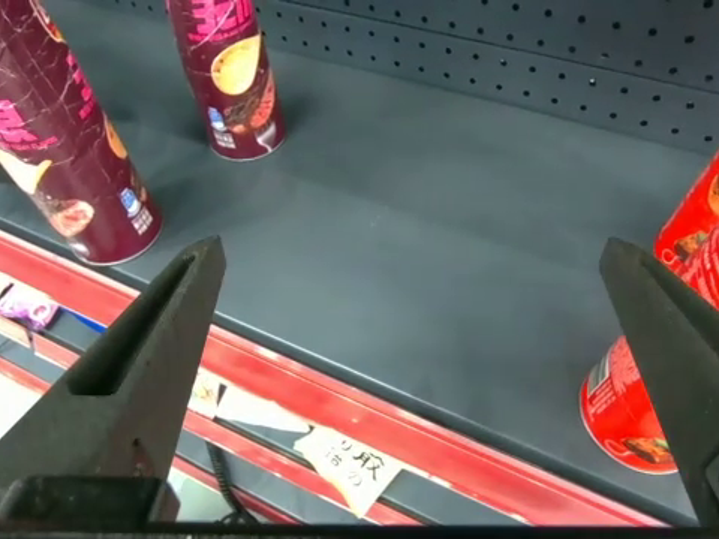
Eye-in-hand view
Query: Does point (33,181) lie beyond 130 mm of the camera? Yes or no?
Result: yes
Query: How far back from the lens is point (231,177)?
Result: roughly 386 mm
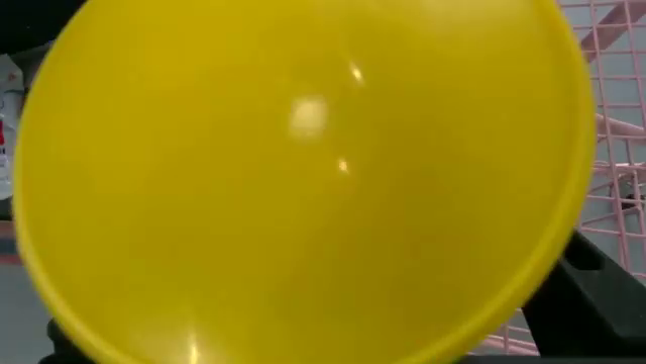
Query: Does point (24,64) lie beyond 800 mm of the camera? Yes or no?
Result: no
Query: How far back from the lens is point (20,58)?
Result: roughly 509 mm
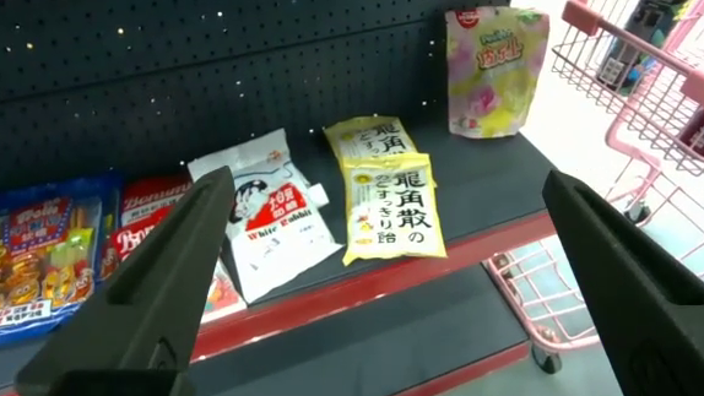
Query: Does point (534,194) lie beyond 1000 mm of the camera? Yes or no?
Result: no
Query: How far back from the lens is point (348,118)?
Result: roughly 694 mm
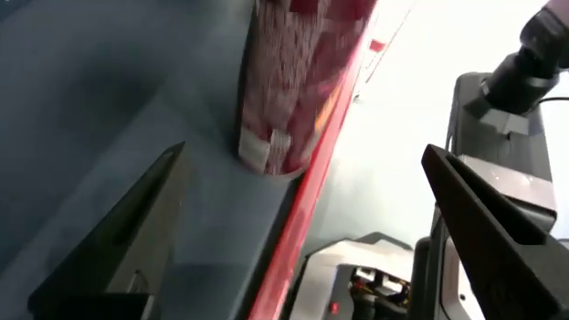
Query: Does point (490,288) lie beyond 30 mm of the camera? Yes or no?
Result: yes
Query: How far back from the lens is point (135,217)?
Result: roughly 84 mm
